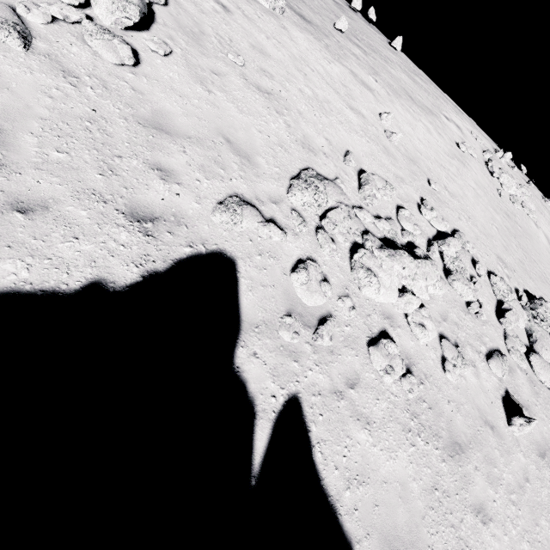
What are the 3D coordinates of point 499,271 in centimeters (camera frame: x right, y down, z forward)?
(903, -12, 1105)

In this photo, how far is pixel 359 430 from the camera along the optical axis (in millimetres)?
4910

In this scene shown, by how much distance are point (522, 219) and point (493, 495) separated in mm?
16003

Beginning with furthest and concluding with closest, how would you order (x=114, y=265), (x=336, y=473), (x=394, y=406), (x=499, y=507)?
(x=499, y=507)
(x=394, y=406)
(x=336, y=473)
(x=114, y=265)

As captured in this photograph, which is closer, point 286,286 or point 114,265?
point 114,265

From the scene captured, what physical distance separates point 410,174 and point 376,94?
486cm

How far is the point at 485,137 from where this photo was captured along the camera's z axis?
2027cm

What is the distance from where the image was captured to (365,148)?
32.4 feet

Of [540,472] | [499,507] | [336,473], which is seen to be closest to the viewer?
[336,473]

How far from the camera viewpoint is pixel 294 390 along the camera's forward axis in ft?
15.0

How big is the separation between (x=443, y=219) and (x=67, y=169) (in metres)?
10.9

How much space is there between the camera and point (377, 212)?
8438 millimetres

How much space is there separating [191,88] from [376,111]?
8.80 metres

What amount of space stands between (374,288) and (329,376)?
239 centimetres

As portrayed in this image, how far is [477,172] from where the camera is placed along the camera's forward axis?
599 inches

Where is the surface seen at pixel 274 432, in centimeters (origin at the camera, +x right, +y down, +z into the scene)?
(-1, 237, 413)

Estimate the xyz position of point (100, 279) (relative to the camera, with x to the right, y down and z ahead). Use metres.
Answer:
(-2.39, 0.06, 3.77)

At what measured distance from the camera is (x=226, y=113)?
22.3 ft

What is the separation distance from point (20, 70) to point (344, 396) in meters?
7.77

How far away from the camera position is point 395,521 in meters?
4.56

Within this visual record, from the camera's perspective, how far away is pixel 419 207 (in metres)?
10.0

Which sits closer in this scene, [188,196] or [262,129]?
[188,196]

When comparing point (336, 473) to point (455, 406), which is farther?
point (455, 406)
